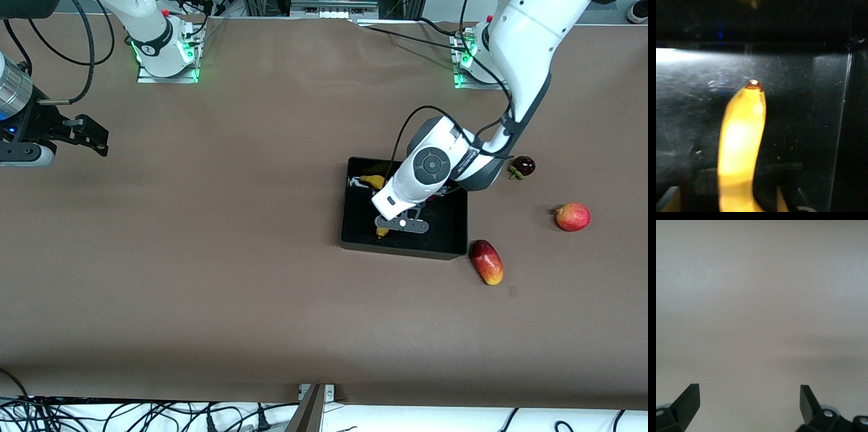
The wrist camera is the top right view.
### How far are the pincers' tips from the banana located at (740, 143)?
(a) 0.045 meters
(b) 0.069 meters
(a)

